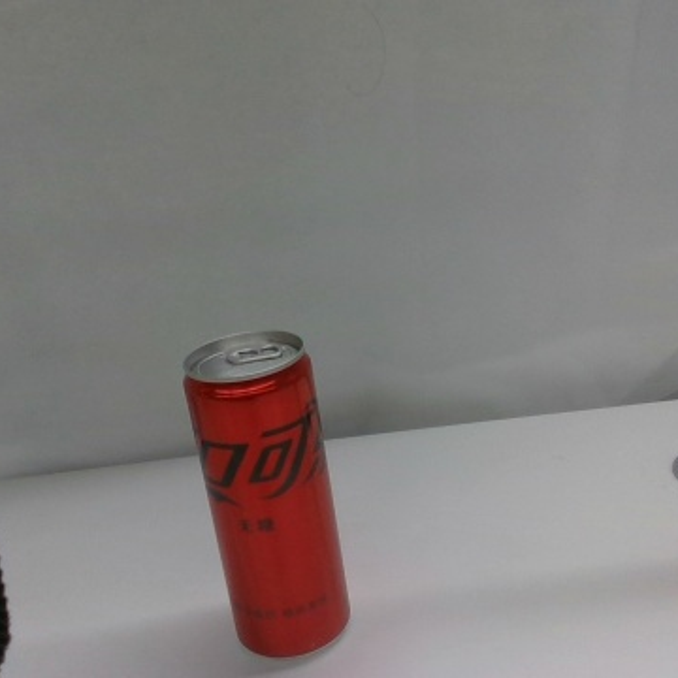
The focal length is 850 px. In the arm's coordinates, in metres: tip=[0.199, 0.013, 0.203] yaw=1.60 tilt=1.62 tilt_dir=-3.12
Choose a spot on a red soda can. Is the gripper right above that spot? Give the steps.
Red soda can: at (268, 501)
Spot straight below the gripper: below the image
Gap right in the image ≈ -0.044 m
Gap up in the image ≈ 0.220 m
Image right, in the arm's axes = (cos(yaw), sin(yaw)) = (cos(1.60), sin(1.60)) = (-0.029, 1.000)
Image up, in the arm's axes = (-sin(yaw), cos(yaw)) = (-1.000, -0.029)
Move = gap right × image right + gap up × image up = -0.044 × (-0.029, 1.000) + 0.220 × (-1.000, -0.029) = (-0.219, -0.050) m
Goal = tip + move = (0.199, 0.013) + (-0.219, -0.050) = (-0.020, -0.037) m
Distance to move = √((-0.219)² + (-0.050)²) = 0.225 m
Lined up (within 0.02 m)? 0.225 ≥ 0.02, so no
